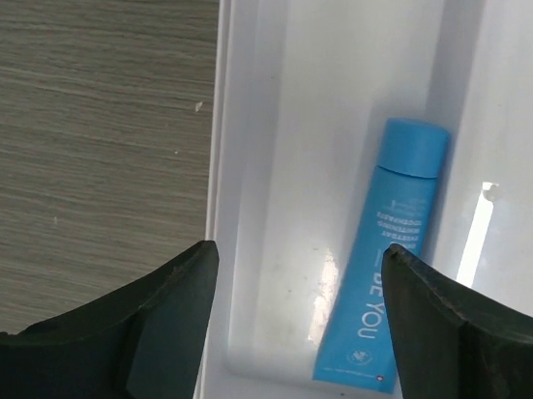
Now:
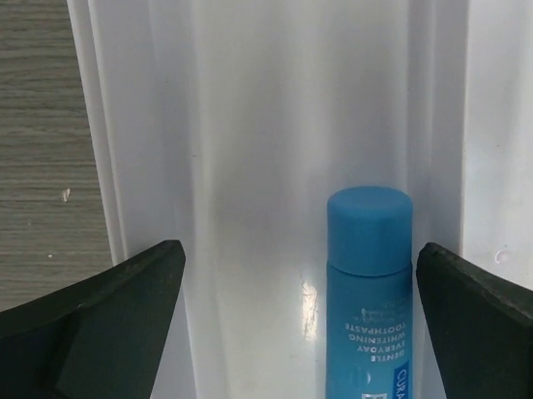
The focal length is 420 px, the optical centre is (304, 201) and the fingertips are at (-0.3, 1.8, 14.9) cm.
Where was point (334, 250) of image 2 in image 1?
[382, 152]
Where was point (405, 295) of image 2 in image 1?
[427, 198]
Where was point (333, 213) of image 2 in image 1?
[389, 126]
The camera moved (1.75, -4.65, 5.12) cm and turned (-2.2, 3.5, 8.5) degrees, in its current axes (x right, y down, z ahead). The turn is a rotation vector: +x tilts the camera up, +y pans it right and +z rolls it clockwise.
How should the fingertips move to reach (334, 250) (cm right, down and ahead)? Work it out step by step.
Match in image 1: (382, 152)
Lens distortion: small
Corrected for the turn = (382, 152) rotated by (2.2, -3.5, -8.5) degrees = (347, 127)
Disparity in y = 127 - 250 = -123 px
Pixels from centre = 127 - 201 = -74 px
Depth = (focal length · move down - pixels from centre · move ahead) / disparity = (420 · (-4.65) - (-74) · 5.12) / (-123) = (-1953 - (-378.88)) / (-123) = -1574.12 / (-123) = 12.8 cm
Right of the camera = (x - centre x) · depth / focal length = (334 - 304) · 12.8 / 420 = 0.9 cm
Down from the camera = (y - centre y) · depth / focal length = (250 - 201) · 12.8 / 420 = 1.5 cm
From the fingertips = (right, down, depth) - fingertips = (0.9, 1.5, 12.8) - (-0.3, 1.8, 14.9) = (1.2, -0.3, -2.1) cm
Between the fingers? no
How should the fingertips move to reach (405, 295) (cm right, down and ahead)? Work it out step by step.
Match in image 1: (427, 198)
Lens distortion: small
Corrected for the turn = (427, 198) rotated by (2.2, -3.5, -8.5) degrees = (397, 166)
Disparity in y = 166 - 295 = -129 px
Pixels from centre = 166 - 201 = -35 px
Depth = (focal length · move down - pixels from centre · move ahead) / disparity = (420 · (-4.65) - (-35) · 5.12) / (-129) = (-1953 - (-179.2)) / (-129) = -1773.8 / (-129) = 13.8 cm
Right of the camera = (x - centre x) · depth / focal length = (405 - 304) · 13.8 / 420 = 3.3 cm
Down from the camera = (y - centre y) · depth / focal length = (295 - 201) · 13.8 / 420 = 3.1 cm
From the fingertips = (right, down, depth) - fingertips = (3.3, 3.1, 13.8) - (-0.3, 1.8, 14.9) = (3.6, 1.3, -1.1) cm
Between the fingers? maybe
